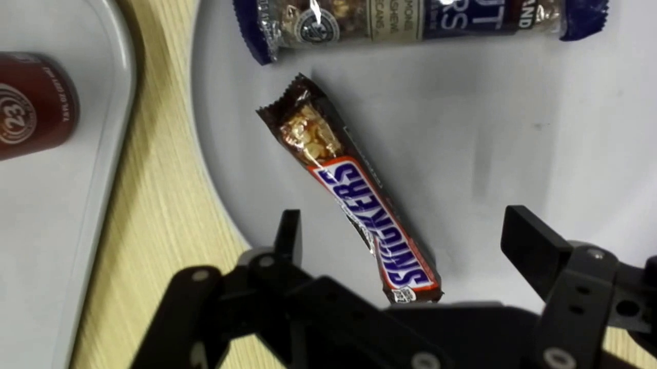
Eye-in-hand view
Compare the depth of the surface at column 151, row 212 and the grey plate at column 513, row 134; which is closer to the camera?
The grey plate at column 513, row 134
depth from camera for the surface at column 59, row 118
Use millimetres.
211 millimetres
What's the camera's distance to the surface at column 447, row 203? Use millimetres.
202 millimetres
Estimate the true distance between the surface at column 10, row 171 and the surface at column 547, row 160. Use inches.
13 inches
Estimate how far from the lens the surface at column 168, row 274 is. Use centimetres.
26 centimetres
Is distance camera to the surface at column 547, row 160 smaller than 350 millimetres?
Yes
